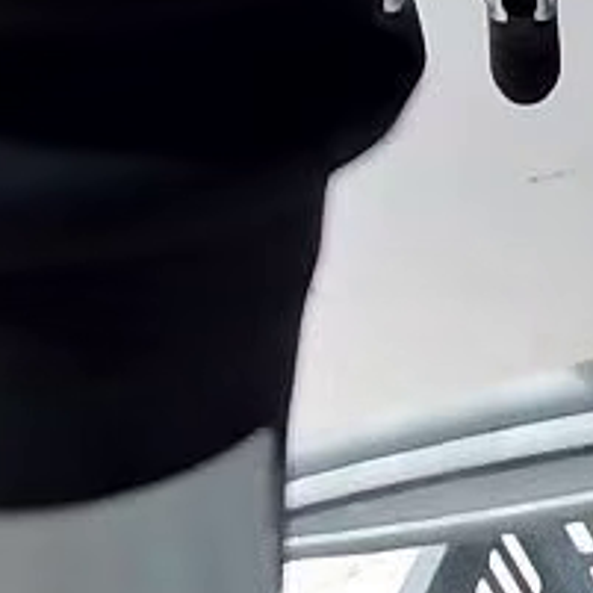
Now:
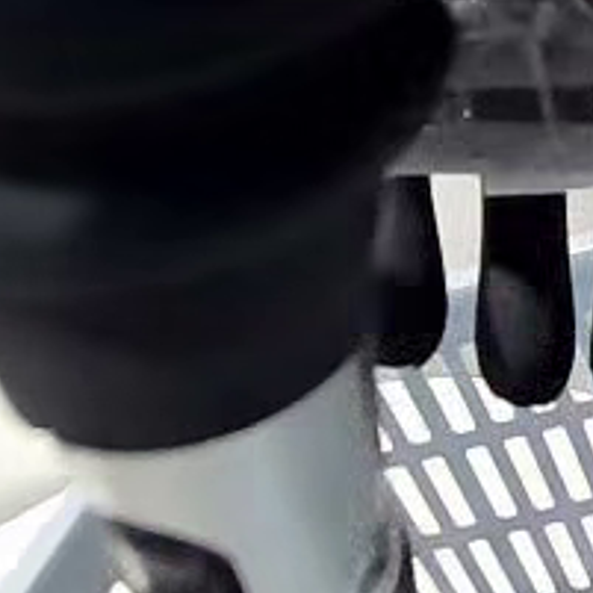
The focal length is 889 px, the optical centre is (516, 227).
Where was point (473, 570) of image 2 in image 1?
out of view
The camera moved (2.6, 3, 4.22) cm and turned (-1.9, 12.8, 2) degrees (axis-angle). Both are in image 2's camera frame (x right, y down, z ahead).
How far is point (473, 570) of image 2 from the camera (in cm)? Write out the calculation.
Match in image 1: out of view, so can't triangulate
Estimated depth ~ 35.6 cm
